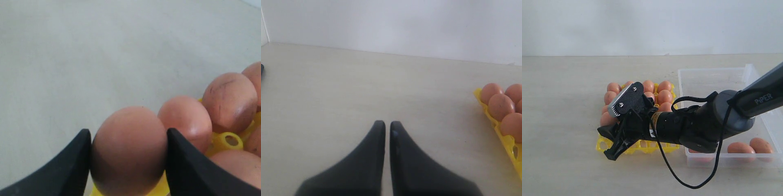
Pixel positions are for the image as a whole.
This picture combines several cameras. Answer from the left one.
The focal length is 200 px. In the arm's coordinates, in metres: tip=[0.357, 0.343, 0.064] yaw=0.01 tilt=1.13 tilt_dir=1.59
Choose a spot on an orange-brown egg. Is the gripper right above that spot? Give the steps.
Orange-brown egg: pixel (127, 163)
Spot straight below the gripper: (128, 143)
Error right in the picture ≈ -0.001 m
Error up in the picture ≈ -0.023 m
Picture right, in the arm's axes = (cos(yaw), sin(yaw)) = (cos(0.01), sin(0.01)) = (1.000, 0.010)
Picture up, in the arm's axes = (-sin(yaw), cos(yaw)) = (-0.010, 1.000)
Move = error right × picture right + error up × picture up = -0.001 × (1.000, 0.010) + (-0.023) × (-0.010, 1.000) = (-0.001, -0.023) m
New position = tip + move = (0.357, 0.343) + (-0.001, -0.023) = (0.356, 0.320) m
Length of the move = √((-0.001)² + (-0.023)²) = 0.023 m
Lined up (within 0.02 m)? 0.023 ≥ 0.02, so no
